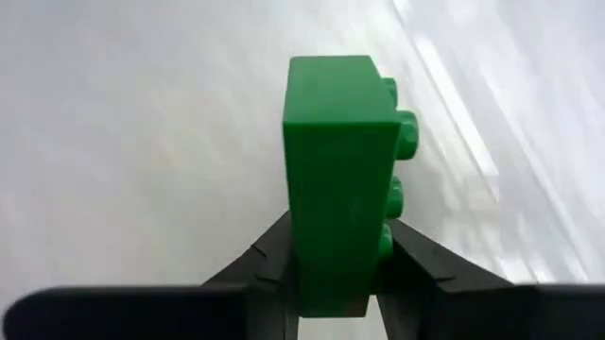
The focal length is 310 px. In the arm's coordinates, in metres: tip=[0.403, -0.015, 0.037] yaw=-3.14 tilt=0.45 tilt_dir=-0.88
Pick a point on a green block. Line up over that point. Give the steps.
Green block: at (339, 179)
Where the gripper would land: (331, 222)
Error right in the picture ≈ 0.012 m
Error up in the picture ≈ 0.017 m
Picture right, in the arm's axes = (cos(yaw), sin(yaw)) = (cos(-3.14), sin(-3.14)) = (-1.000, -0.002)
Picture up, in the arm's axes = (-sin(yaw), cos(yaw)) = (0.002, -1.000)
Move = error right · picture right + error up · picture up = 0.012 · (-1.000, -0.002) + 0.017 · (0.002, -1.000) = (-0.012, -0.017) m
New position = tip + move = (0.403, -0.015) + (-0.012, -0.017) = (0.391, -0.032) m
Length of the move = √((-0.012)² + (-0.017)²) = 0.021 m
Lined up before moving (within 0.02 m)? 0.021 ≥ 0.02, so no
